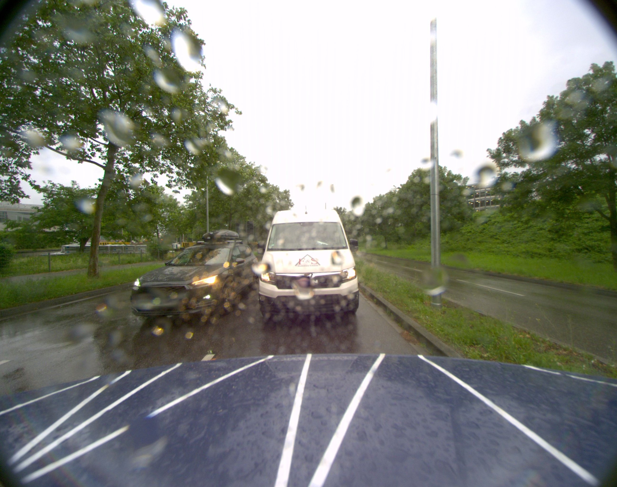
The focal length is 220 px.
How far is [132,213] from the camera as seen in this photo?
550 inches

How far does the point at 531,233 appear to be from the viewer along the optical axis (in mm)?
19578

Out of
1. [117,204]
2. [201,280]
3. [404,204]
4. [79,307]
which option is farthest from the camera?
[404,204]

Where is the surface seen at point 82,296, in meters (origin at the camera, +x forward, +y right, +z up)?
(7.24, -7.58, -1.69)

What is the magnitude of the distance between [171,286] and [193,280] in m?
0.39

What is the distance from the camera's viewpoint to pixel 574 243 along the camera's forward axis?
48.5ft

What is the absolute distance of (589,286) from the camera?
25.7 feet

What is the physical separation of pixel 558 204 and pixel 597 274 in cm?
325

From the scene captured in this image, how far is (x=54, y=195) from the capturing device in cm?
2265

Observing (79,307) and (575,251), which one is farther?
(575,251)

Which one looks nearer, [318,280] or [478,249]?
[318,280]

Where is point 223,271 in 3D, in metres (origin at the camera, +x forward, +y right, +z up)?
(5.27, -2.10, -0.62)

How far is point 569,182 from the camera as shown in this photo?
28.2ft

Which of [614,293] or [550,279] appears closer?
[614,293]

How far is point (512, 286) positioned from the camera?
34.4 ft

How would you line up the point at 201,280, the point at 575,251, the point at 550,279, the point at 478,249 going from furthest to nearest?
1. the point at 478,249
2. the point at 575,251
3. the point at 550,279
4. the point at 201,280

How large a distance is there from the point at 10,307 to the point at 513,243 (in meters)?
30.5

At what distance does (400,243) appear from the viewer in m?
45.4

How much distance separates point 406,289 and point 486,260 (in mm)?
14569

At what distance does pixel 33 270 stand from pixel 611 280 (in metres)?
30.1

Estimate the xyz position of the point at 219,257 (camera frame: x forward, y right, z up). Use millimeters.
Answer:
(6196, -2594, -340)

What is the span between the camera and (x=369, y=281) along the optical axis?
7.67 m

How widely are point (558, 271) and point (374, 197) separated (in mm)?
31063
